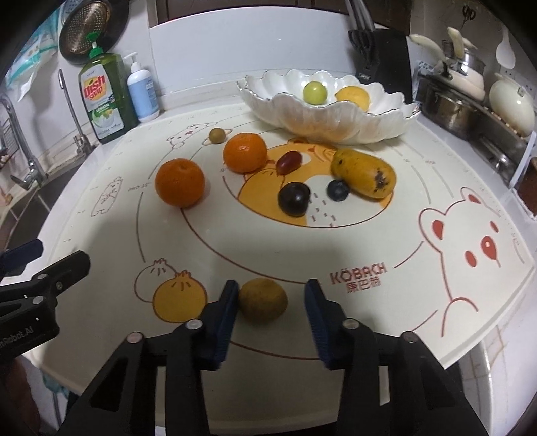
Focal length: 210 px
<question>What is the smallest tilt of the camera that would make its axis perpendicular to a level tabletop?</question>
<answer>Approx. 42°.</answer>
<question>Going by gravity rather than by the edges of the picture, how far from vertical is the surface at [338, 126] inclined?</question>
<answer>Approx. 26°.</answer>
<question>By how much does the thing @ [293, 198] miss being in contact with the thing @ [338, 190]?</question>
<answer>Approx. 26 millimetres.</answer>
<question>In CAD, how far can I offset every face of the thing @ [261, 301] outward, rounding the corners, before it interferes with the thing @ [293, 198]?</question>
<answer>Approx. 65 millimetres.</answer>
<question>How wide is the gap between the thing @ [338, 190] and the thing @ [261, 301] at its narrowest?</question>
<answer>Approx. 101 millimetres.</answer>
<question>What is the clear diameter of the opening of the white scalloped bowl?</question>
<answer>Approx. 275 millimetres.</answer>
